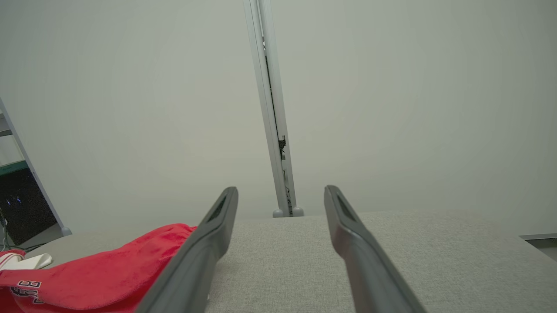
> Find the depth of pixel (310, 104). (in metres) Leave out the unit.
0.654
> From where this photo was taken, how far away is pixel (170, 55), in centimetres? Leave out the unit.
64.5
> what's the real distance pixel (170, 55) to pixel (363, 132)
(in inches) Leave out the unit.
24.9
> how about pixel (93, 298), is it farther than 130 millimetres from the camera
yes
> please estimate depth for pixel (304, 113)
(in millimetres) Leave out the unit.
664
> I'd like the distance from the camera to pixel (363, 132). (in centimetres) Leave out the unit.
65.0
